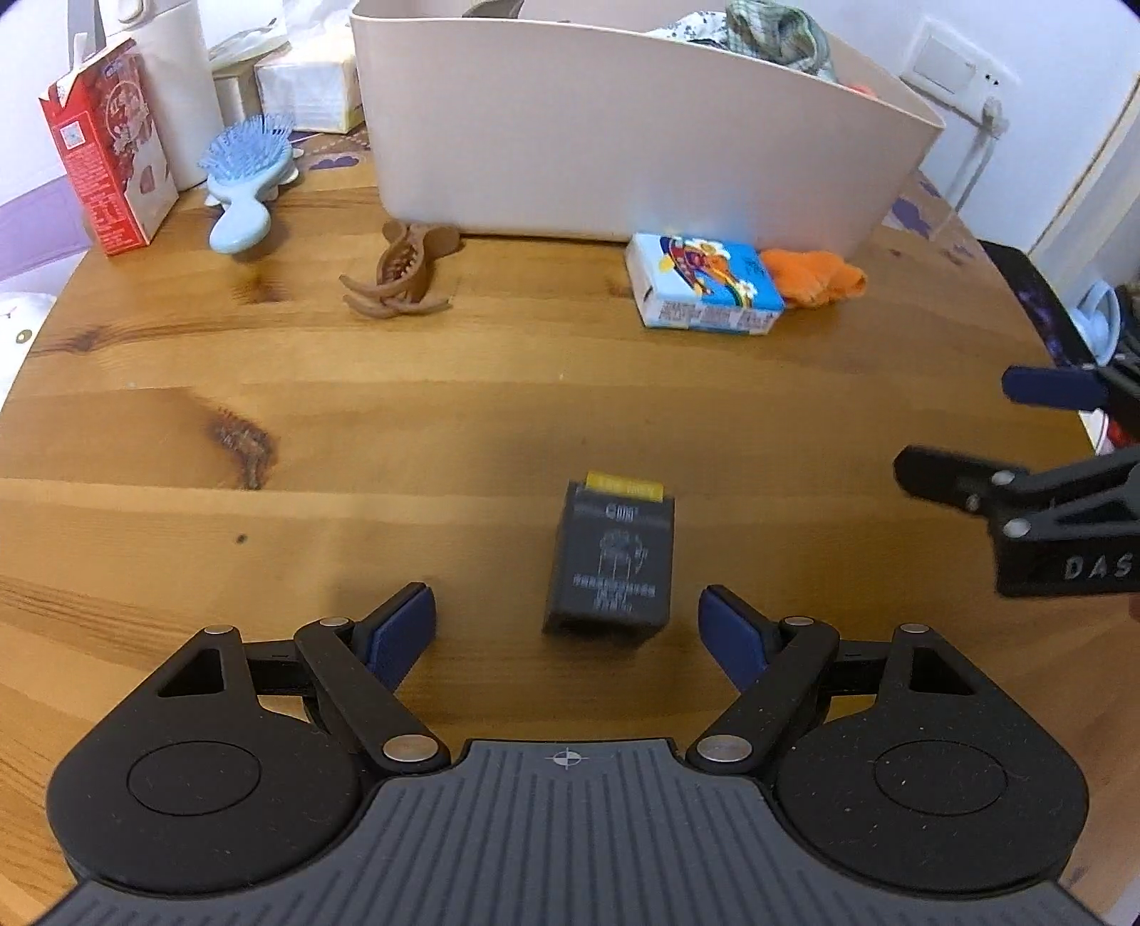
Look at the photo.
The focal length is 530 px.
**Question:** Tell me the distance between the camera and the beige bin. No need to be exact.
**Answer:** 187 mm

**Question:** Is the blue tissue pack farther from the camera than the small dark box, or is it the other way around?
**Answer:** The blue tissue pack

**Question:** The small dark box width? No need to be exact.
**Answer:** 33 mm

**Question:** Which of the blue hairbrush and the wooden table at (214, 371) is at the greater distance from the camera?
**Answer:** The blue hairbrush

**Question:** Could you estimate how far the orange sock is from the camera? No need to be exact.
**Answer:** 236 mm

